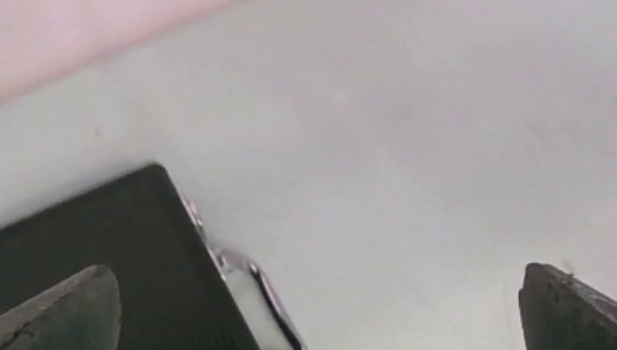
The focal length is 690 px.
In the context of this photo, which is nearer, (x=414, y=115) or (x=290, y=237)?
(x=290, y=237)

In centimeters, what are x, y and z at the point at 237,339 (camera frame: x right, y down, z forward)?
(-5.1, 12.0, 50.1)

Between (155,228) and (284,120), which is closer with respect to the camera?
(155,228)

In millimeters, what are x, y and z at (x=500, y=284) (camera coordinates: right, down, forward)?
(160, 91, 570)

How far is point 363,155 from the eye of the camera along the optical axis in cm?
64.7

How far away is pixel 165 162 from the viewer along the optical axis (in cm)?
64.9

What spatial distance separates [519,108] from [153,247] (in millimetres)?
373

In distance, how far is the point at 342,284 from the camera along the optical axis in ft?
1.883

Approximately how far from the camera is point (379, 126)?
26.24 inches

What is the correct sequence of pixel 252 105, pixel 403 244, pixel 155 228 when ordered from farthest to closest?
1. pixel 252 105
2. pixel 403 244
3. pixel 155 228

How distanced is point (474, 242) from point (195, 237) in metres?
0.236

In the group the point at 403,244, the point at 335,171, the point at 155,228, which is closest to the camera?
the point at 155,228

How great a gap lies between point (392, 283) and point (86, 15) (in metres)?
0.391

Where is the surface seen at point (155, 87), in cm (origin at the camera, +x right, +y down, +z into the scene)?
(-15.3, -8.7, 70.1)

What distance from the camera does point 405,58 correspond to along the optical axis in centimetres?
71.4

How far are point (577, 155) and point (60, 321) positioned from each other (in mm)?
602

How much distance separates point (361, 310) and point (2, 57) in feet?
1.359

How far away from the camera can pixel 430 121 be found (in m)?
0.669

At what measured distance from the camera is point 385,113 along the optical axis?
26.57 inches

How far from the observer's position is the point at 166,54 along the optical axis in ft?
2.379

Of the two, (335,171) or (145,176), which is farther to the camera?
(335,171)

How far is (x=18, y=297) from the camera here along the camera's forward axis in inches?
20.00

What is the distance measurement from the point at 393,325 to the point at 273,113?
24.2 centimetres
